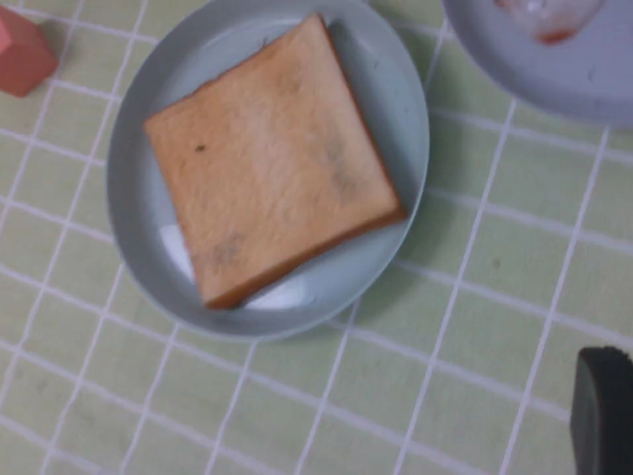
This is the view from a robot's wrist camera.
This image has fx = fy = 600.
To place the plate at (225, 31) at the salmon cube at (11, 57), the robot would have to move it horizontally to the left in the image.
Compared with the top slice, the salmon cube at (11, 57) sits to the left in the photo.
In this shot, the vertical image direction of the plate at (225, 31) with respect to the top slice is up.
Considering only the image's vertical axis, the way the salmon cube at (11, 57) lies from the top slice is up.
